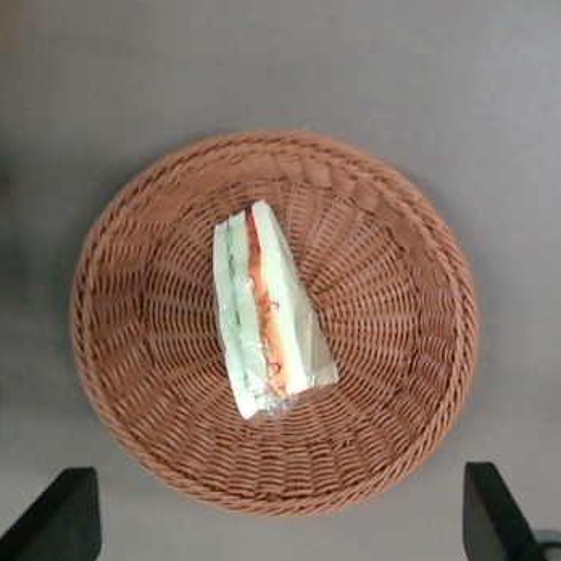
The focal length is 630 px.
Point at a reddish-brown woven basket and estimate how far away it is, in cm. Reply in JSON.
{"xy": [384, 271], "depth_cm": 47.6}
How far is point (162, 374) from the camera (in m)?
0.500
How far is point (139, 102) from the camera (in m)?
0.462
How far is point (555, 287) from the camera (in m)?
0.498
